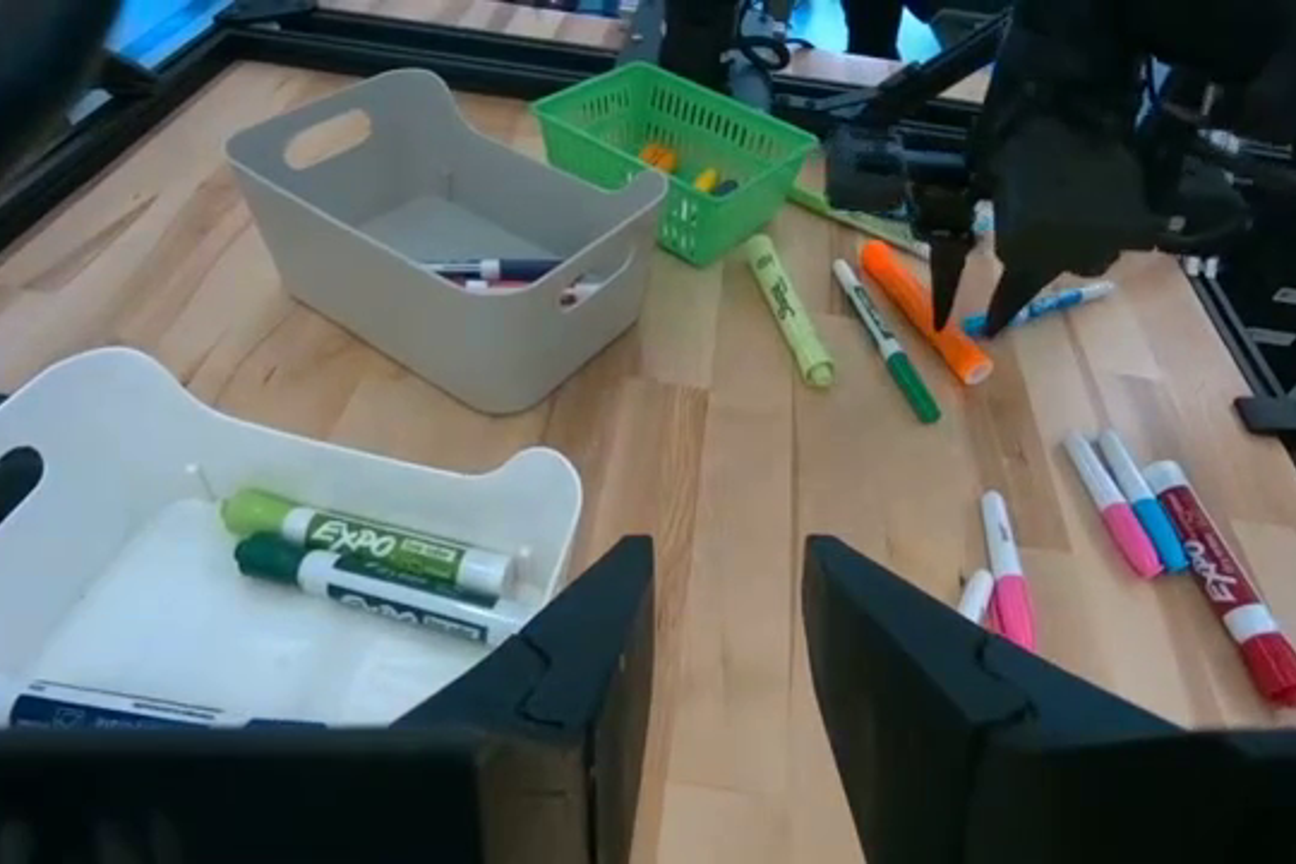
Question: If you read the photo like a line of Hebrew text, does the white bin near (x=430, y=193) come before or after the middle?
Answer: After.

Question: Sorting detections by x descending, would the white bin near (x=430, y=193) come after or before an object sitting exactly at the image centre?
Answer: After.

